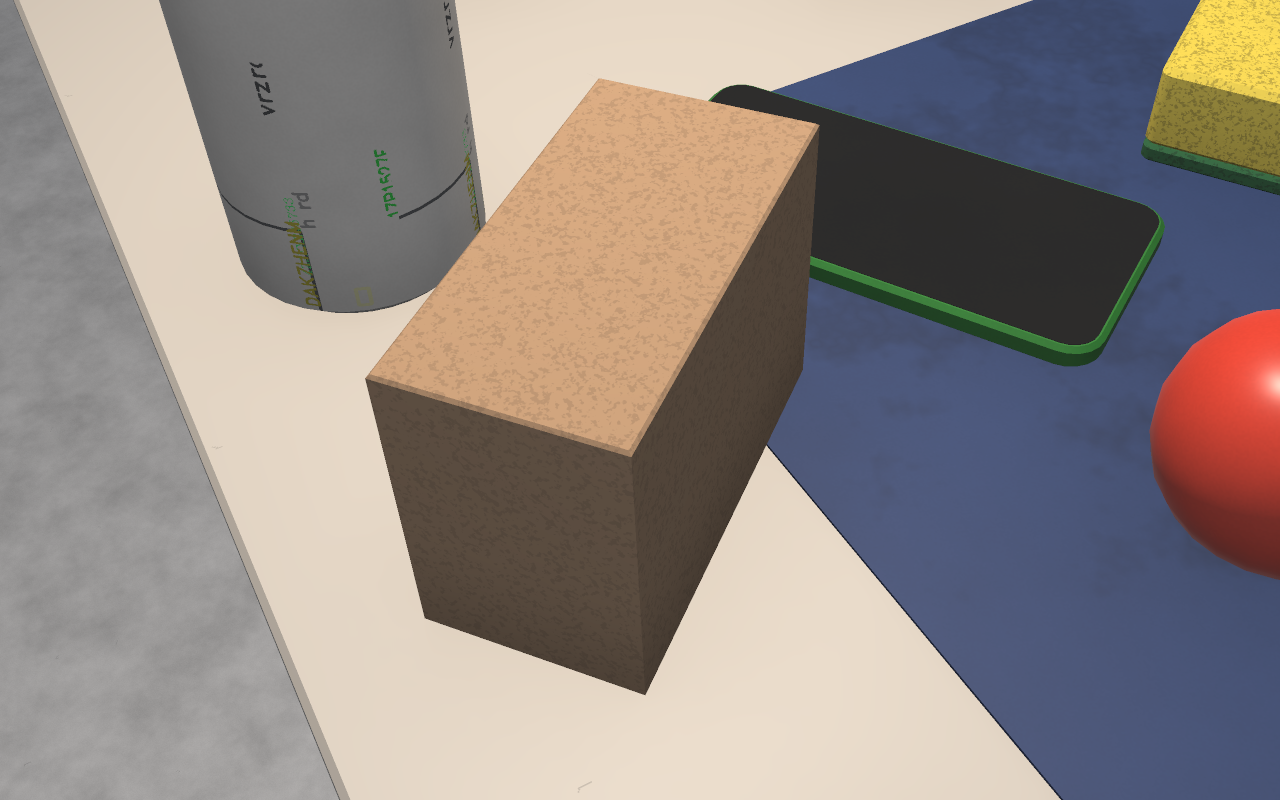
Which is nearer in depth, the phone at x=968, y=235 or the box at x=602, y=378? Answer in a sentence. The closer one is the box.
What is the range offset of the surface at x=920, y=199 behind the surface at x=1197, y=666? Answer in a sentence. The surface at x=920, y=199 sits 0.113 meters further back.
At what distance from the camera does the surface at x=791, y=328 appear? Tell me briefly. Looks like 0.373 meters.
